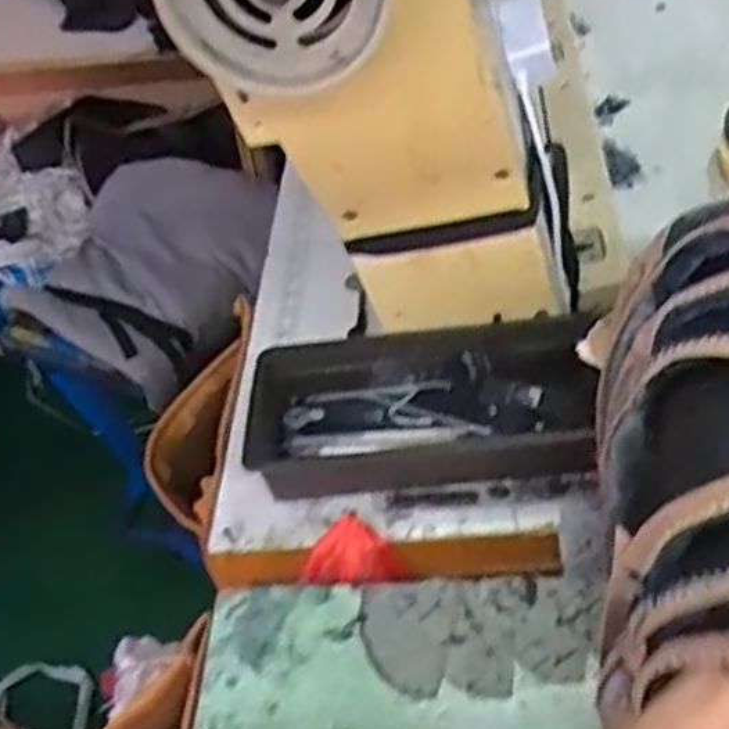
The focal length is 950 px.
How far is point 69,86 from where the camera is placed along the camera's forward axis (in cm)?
197.3

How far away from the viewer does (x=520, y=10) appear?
69.1 cm

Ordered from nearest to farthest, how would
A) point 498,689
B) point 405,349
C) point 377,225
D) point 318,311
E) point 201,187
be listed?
point 498,689 < point 377,225 < point 405,349 < point 318,311 < point 201,187

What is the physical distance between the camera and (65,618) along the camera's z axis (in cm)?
161.4

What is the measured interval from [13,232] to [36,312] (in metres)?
0.64

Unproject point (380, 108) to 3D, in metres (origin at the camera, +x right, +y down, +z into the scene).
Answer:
(0.009, -0.144, 0.543)

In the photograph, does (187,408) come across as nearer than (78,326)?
Yes

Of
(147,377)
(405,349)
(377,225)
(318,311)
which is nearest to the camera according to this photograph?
(377,225)

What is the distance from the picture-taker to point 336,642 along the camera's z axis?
1.932 feet

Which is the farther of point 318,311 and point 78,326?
point 78,326

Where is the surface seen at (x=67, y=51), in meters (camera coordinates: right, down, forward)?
(-0.563, -0.593, 1.874)

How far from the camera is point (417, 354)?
28.60 inches

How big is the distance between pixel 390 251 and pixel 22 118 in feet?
5.68

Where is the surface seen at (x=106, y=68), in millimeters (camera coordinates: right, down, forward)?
(-491, -564, 1876)

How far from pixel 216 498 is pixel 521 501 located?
0.23 metres

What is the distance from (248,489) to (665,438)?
0.32 m

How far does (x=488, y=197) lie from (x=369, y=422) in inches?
7.88

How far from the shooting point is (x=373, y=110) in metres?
0.54

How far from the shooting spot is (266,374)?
73.2cm

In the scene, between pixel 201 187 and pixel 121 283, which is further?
pixel 201 187

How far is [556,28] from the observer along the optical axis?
3.393 feet

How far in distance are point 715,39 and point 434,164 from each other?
609mm

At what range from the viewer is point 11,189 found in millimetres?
1983
